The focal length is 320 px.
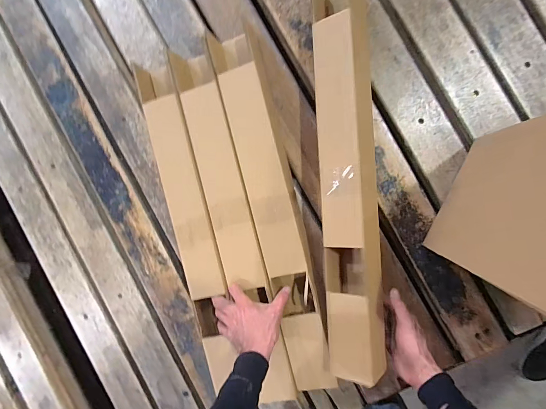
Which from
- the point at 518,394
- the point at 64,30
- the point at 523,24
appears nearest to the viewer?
the point at 523,24

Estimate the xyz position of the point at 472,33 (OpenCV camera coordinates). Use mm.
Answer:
(348, -299, 552)

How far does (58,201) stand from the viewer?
2.288 ft

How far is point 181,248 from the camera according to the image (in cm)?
57.5

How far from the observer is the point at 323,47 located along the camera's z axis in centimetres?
50.7

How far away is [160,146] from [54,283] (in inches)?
16.71

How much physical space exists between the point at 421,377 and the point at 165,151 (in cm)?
54.8

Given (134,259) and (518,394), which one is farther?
(518,394)

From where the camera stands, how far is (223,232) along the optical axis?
0.574 meters

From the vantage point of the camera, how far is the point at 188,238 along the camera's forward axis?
1.879ft

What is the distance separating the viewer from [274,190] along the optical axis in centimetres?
55.1

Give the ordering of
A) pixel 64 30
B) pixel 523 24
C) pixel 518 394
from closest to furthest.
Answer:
pixel 523 24 < pixel 64 30 < pixel 518 394

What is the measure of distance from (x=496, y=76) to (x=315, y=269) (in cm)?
47.0

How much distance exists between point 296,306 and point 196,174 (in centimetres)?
31.3

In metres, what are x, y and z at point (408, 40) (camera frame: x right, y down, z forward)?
(0.245, -0.296, 0.571)

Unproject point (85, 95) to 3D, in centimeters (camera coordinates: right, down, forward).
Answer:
(-39.6, -23.0, 66.8)

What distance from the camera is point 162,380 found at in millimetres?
678

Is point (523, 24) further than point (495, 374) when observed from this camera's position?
No

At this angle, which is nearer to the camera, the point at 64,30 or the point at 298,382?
the point at 298,382

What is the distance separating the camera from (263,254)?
0.564 m

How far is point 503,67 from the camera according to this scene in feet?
1.808

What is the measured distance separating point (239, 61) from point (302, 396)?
682 millimetres

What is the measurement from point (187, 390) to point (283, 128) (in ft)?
1.914
